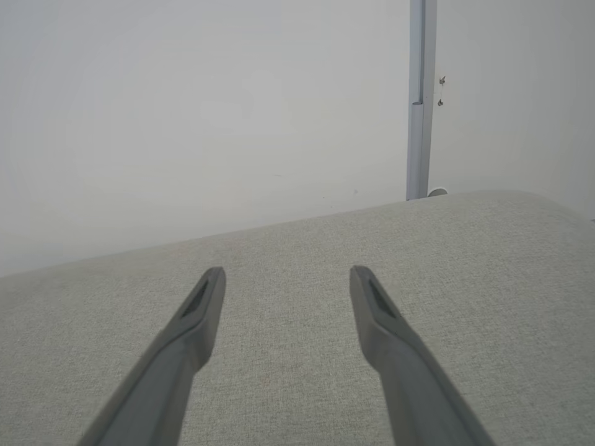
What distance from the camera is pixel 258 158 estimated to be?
58.1cm

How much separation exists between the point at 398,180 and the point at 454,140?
131 mm

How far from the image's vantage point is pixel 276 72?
50.9 cm

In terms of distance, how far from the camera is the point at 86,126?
0.507 metres

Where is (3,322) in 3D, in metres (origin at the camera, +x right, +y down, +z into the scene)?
(-0.370, 0.126, 0.349)

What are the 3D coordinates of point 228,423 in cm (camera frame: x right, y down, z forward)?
(-5.0, 14.6, 21.7)

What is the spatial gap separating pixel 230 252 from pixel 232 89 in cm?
29.0

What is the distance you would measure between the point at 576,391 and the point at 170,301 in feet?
1.156

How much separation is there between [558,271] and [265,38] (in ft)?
1.616

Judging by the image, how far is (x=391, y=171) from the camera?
0.628 m

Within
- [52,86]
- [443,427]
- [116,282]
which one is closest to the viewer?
[443,427]

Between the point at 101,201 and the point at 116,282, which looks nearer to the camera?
the point at 116,282

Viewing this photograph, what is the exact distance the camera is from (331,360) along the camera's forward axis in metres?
0.247

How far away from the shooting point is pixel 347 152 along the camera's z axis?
597 mm

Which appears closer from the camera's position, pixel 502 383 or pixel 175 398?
pixel 175 398

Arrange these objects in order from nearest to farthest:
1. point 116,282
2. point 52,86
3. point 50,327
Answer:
point 50,327 < point 116,282 < point 52,86

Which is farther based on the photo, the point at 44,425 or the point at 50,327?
the point at 50,327

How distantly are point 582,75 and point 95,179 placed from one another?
0.956 m

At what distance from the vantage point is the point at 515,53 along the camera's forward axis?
548 mm

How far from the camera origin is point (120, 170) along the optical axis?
0.558 m

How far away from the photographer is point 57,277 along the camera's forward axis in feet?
1.390

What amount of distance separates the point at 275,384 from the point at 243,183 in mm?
430

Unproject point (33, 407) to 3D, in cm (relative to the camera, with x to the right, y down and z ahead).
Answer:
(-23.0, 16.2, 24.3)
